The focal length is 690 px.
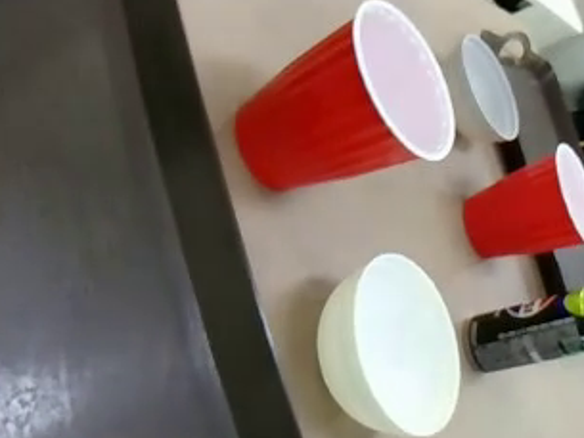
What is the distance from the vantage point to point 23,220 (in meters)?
0.293

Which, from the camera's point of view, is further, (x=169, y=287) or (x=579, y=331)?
(x=579, y=331)

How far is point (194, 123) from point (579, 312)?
310mm

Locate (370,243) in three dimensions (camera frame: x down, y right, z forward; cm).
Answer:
(1.8, 5.6, 49.2)

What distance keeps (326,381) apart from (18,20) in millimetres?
261

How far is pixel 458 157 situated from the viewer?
64.3 cm

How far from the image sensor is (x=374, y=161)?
38.0 cm

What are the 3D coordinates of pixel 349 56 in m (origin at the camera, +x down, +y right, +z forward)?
(-0.083, 0.028, 0.347)

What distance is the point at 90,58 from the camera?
1.147 feet

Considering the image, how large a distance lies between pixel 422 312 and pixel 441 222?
16.1 centimetres

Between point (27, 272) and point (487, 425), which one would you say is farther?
point (487, 425)

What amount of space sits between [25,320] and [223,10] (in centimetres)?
26.5

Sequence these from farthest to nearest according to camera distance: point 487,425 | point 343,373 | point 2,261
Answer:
point 487,425 > point 343,373 > point 2,261

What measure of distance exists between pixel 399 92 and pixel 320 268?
0.124 m

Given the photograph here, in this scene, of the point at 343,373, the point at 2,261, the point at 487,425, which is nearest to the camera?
the point at 2,261

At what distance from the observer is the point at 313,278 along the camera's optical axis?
43.7cm

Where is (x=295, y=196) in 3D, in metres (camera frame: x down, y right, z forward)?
(-0.015, 0.002, 0.451)

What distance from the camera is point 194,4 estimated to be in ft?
1.435

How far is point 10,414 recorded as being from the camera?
0.260 meters

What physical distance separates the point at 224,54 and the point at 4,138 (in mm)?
186

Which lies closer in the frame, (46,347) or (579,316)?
(46,347)

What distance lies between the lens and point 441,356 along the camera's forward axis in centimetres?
43.2

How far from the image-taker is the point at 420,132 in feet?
1.261
